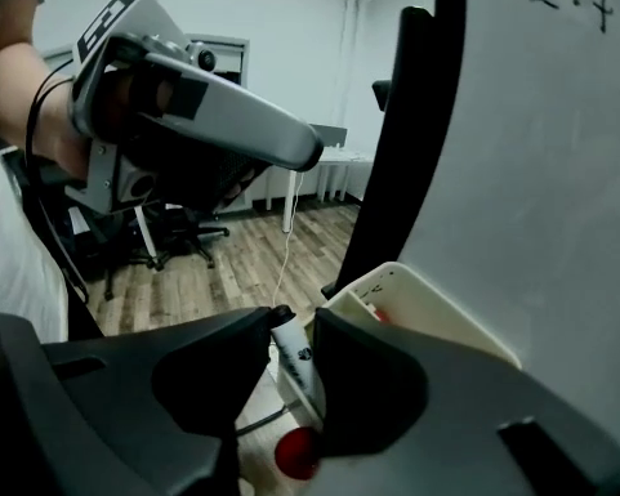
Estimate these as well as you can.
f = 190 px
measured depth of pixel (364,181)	2.449m
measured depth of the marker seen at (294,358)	0.102m
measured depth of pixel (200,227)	1.642m
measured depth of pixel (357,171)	2.462m
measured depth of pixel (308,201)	2.578m
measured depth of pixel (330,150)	2.128m
